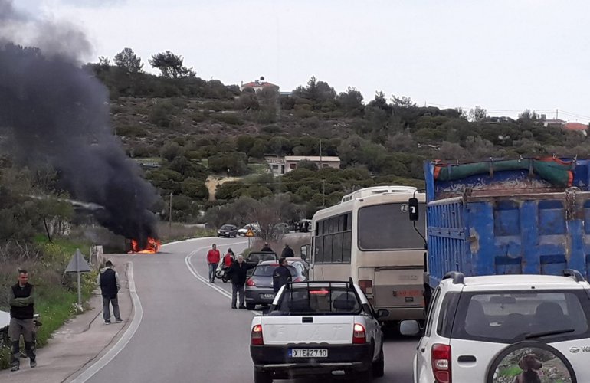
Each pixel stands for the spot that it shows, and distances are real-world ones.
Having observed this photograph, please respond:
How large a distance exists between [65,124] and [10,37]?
24.2 ft

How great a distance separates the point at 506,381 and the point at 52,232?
46299 mm

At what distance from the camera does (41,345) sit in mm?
18047

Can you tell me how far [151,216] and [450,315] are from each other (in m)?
53.5

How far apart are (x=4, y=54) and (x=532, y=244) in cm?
3756

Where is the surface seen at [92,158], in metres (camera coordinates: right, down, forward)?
(-12.42, -2.00, 52.84)

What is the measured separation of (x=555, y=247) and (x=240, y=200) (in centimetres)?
6875

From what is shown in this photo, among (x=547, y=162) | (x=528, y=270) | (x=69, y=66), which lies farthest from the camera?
(x=69, y=66)

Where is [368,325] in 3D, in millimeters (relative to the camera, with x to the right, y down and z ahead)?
(974, 1790, 11477)

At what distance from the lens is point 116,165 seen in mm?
55875

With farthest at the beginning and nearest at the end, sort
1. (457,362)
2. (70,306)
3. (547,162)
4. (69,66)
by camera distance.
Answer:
(69,66)
(70,306)
(547,162)
(457,362)

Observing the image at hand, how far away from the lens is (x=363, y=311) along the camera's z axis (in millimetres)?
11875

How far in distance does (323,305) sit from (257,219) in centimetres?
4412

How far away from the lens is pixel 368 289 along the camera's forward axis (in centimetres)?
1681

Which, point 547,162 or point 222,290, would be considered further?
point 222,290

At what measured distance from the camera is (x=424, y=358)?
7.38m

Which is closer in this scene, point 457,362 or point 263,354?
point 457,362

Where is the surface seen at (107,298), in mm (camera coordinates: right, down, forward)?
(-4880, 2784, 22453)

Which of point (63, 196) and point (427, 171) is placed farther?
point (63, 196)

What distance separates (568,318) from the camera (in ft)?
21.8

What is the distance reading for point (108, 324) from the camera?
22500 mm

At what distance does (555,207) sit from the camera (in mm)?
10305

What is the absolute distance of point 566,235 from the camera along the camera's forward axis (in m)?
10.3
